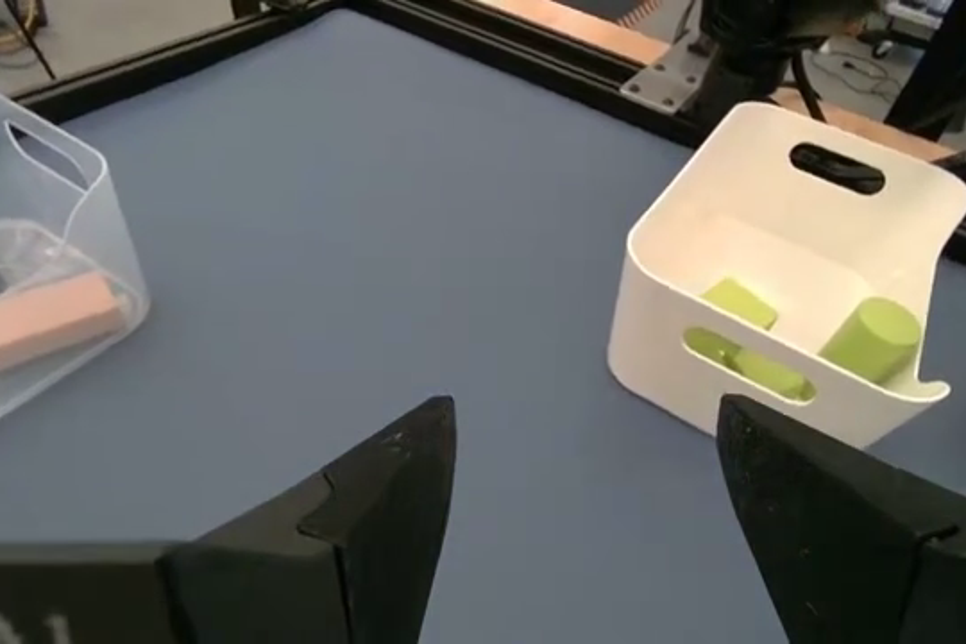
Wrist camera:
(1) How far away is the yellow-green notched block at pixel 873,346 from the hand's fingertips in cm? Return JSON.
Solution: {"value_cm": 20.4}
